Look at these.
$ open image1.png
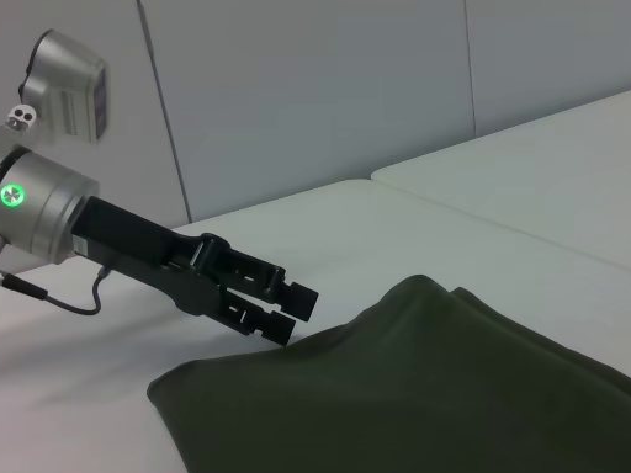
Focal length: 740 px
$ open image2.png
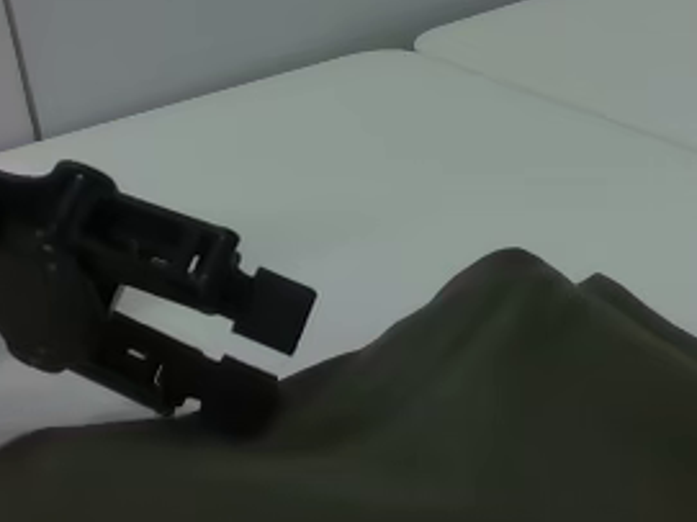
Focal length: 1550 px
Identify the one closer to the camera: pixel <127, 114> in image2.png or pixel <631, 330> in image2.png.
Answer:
Pixel <631, 330> in image2.png, it seems.
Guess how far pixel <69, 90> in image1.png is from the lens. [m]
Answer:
Close to 0.510 meters.
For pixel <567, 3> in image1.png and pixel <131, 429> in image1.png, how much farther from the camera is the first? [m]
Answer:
Looks like 0.505 meters.
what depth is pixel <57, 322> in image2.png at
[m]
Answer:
The depth is 0.465 meters.
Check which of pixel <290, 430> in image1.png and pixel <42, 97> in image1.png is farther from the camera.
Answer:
Pixel <42, 97> in image1.png.
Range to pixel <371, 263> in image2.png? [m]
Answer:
It's about 0.594 meters away.
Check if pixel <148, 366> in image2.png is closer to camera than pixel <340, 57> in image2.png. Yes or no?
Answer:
yes
